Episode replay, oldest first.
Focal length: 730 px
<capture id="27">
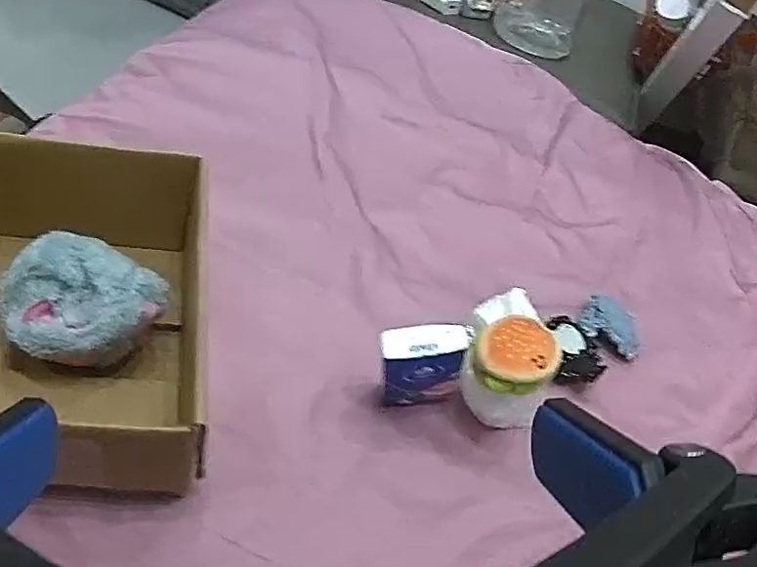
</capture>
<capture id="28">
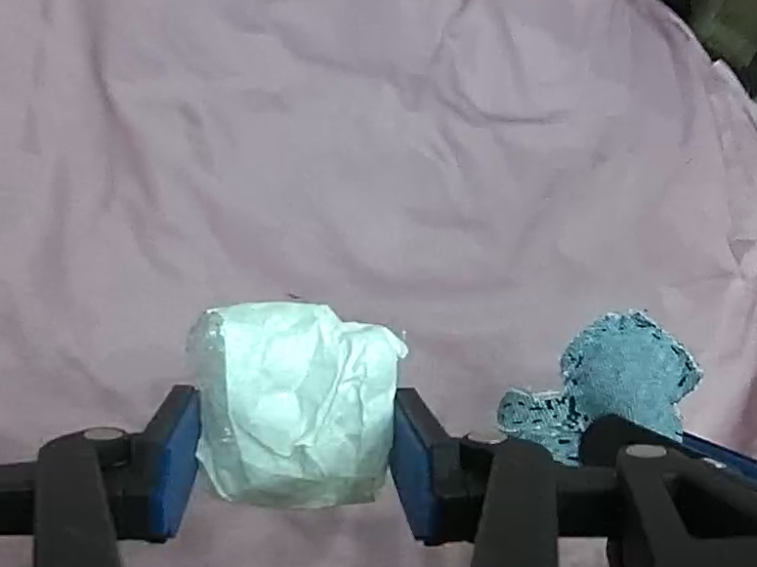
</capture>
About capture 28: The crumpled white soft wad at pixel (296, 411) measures 37 mm across.
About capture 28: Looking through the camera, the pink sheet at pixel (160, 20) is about 331 mm away.
